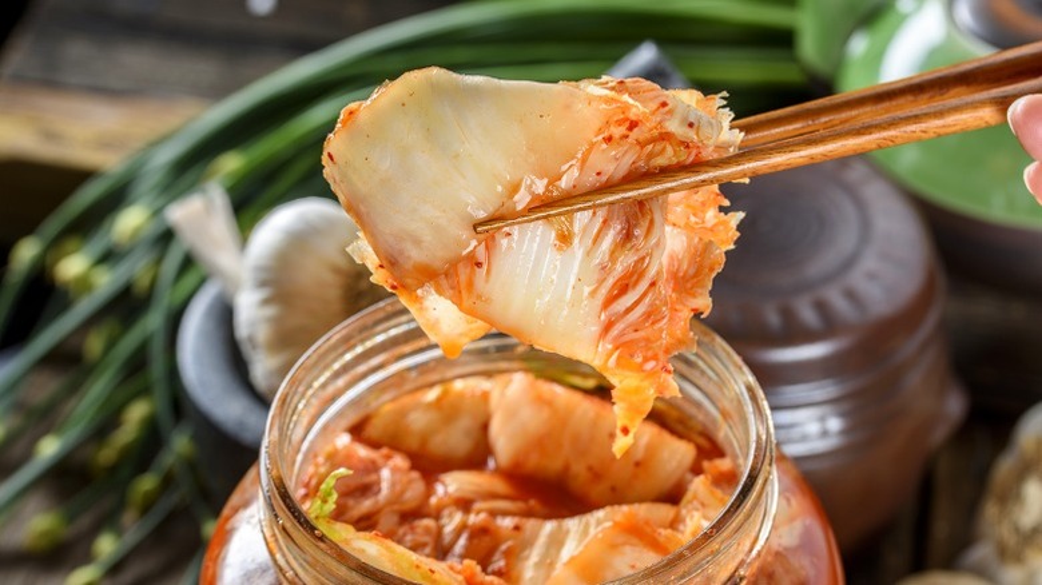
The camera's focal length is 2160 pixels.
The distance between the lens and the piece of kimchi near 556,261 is 36 centimeters.
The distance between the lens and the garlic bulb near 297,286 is 49 centimeters.
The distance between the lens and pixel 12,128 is 62 centimeters.
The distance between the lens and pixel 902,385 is 50 centimeters.
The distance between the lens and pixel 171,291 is 54 centimeters.
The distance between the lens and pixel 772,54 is 61 centimeters.
